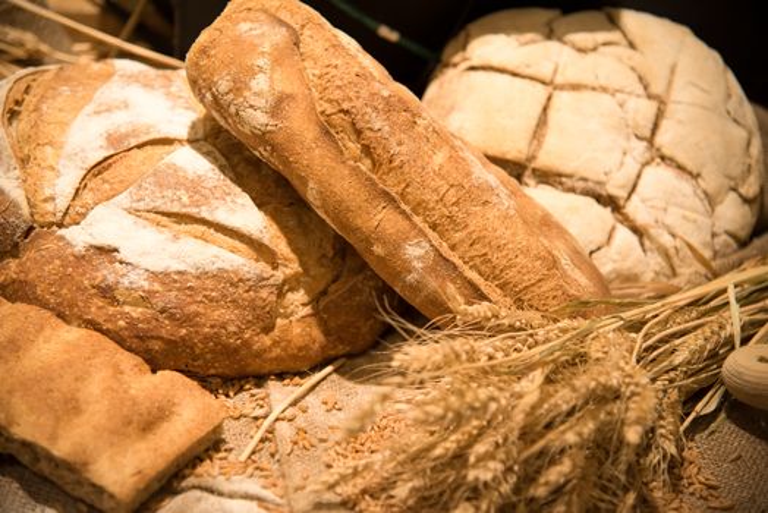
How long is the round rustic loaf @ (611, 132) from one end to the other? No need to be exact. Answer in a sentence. Along its longest axis, the round rustic loaf @ (611, 132) measures 23 centimeters.
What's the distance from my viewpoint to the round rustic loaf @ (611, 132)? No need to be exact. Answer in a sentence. The camera sees the round rustic loaf @ (611, 132) at a depth of 57 centimeters.
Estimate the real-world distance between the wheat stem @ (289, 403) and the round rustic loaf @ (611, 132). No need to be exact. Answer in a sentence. The wheat stem @ (289, 403) and the round rustic loaf @ (611, 132) are 27 centimeters apart.
